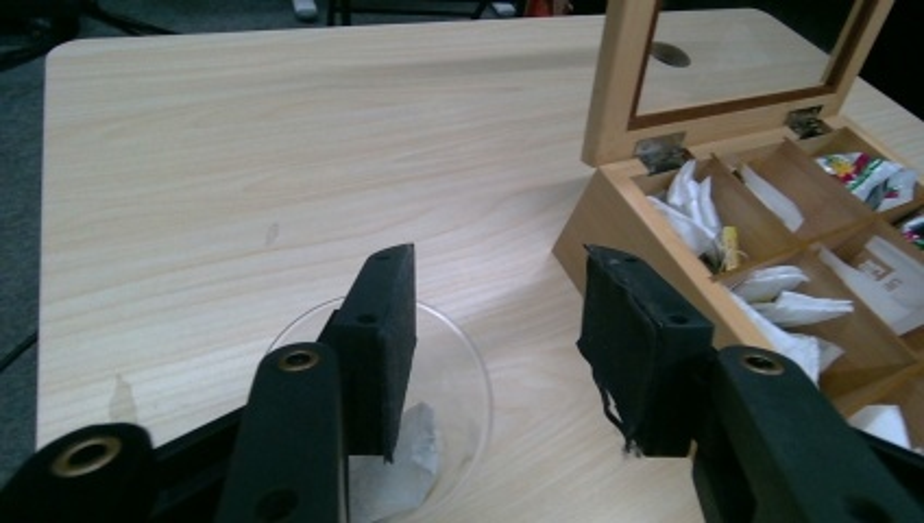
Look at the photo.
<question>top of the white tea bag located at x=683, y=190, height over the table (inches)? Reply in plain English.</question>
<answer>The top of the white tea bag located at x=683, y=190 is 3.0 in above the table.</answer>
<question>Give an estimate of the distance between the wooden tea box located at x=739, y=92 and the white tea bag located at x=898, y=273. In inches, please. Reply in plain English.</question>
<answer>The vector from the wooden tea box located at x=739, y=92 to the white tea bag located at x=898, y=273 has a length of 5.3 in.</answer>
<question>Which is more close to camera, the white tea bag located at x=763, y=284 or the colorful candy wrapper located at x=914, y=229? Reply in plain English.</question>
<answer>Of the two, the white tea bag located at x=763, y=284 and the colorful candy wrapper located at x=914, y=229, the one nearest the camera is the white tea bag.</answer>
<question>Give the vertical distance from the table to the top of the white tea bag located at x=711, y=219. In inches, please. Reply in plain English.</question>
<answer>The top of the white tea bag located at x=711, y=219 is 3.0 in above the table.</answer>
